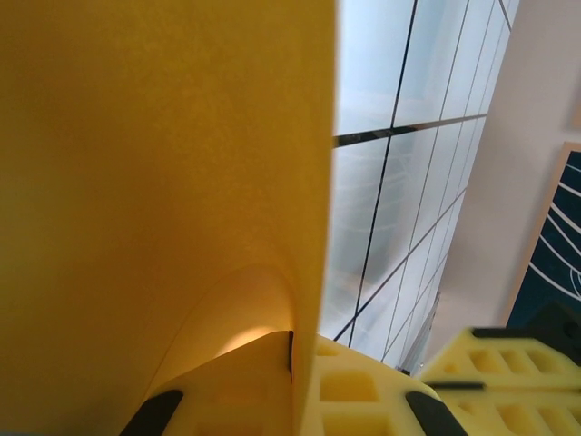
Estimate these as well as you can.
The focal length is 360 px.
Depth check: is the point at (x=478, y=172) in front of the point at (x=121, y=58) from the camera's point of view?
no

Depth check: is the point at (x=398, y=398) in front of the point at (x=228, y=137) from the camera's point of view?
yes

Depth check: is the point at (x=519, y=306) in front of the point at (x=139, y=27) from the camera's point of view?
no

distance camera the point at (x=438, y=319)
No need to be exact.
639 millimetres

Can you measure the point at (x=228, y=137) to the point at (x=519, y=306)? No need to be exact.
634 millimetres

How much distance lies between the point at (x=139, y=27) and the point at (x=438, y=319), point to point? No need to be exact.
681 millimetres

